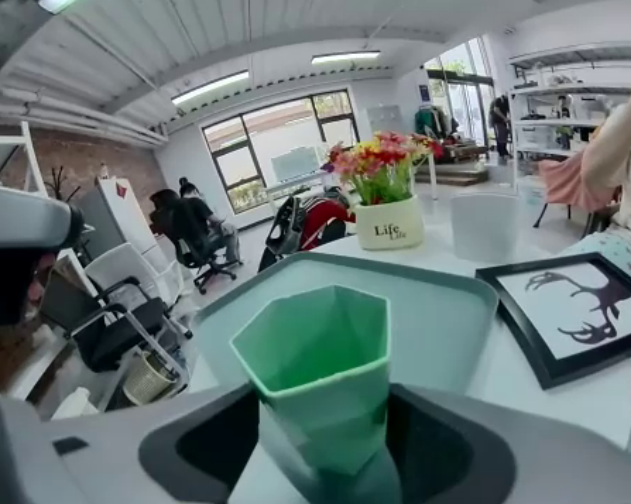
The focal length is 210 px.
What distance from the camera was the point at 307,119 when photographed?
4.43 meters

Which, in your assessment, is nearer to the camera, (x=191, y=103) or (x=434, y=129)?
(x=191, y=103)

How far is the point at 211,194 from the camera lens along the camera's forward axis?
431.2cm

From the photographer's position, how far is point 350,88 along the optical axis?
4.14m

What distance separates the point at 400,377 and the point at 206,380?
187mm

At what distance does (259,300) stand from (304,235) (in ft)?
4.15

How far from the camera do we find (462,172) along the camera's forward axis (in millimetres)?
3196

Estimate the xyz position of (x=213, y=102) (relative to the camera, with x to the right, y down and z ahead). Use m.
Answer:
(-1.996, -3.034, 3.671)

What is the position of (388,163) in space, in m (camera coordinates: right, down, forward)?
(0.108, -0.134, 0.302)

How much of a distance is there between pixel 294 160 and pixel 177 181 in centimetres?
336.5

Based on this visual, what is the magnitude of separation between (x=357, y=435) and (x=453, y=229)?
0.901 feet

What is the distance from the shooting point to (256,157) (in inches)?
172.81

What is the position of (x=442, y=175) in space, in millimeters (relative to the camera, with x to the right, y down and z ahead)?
(2349, -1475, 3606)

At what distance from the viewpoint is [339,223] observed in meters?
1.65

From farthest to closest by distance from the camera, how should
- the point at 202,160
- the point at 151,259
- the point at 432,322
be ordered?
1. the point at 202,160
2. the point at 151,259
3. the point at 432,322

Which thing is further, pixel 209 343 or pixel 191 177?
pixel 191 177

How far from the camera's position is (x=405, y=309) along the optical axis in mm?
208

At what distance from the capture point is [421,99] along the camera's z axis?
4.54 metres

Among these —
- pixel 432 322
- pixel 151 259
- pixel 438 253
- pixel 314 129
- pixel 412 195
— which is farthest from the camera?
pixel 314 129

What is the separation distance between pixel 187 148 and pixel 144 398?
14.920 ft

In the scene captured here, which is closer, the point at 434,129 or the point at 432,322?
the point at 432,322

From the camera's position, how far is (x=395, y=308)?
0.21m

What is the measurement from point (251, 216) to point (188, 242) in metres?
2.83
